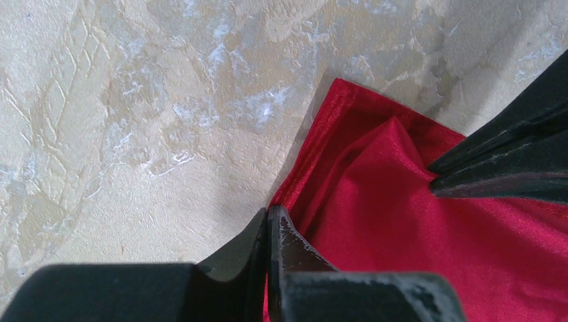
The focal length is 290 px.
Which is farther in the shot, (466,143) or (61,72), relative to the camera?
(61,72)

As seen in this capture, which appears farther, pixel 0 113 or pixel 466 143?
pixel 0 113

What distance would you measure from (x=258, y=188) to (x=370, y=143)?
0.06 m

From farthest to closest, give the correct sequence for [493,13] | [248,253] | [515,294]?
1. [515,294]
2. [493,13]
3. [248,253]

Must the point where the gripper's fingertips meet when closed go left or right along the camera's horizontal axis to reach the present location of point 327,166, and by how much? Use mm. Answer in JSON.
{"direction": "right", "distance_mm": 27}

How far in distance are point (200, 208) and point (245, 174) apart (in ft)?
0.10

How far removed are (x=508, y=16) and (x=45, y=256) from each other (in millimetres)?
262

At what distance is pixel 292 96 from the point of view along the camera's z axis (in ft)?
0.45

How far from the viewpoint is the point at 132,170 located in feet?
0.47

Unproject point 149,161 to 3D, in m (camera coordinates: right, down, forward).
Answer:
(-0.069, -0.001, 0.143)

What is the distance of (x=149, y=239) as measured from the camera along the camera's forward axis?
0.506ft

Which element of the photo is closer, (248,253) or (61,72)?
(248,253)

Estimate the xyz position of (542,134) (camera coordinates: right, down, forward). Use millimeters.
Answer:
(68, -8, 77)

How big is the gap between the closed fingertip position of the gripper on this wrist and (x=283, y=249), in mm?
56

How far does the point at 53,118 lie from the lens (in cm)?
13.7

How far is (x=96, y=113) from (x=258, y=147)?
7.9 cm

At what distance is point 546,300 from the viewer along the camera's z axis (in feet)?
0.52

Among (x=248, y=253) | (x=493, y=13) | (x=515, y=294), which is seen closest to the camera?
(x=248, y=253)

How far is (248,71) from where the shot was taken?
0.439 ft

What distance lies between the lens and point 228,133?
14.1 centimetres

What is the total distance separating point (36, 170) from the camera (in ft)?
0.47

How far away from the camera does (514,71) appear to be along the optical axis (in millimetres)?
137

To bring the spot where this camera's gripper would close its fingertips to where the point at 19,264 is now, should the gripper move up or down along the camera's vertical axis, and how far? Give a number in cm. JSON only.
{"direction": "down", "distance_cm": 3.0}

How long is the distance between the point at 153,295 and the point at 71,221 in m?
0.16

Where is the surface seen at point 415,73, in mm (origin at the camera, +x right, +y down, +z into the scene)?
(60, -43, 136)

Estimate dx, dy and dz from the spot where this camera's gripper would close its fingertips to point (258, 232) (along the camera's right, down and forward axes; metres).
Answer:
(-0.003, 0.001, -0.039)

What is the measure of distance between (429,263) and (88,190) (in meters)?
0.18
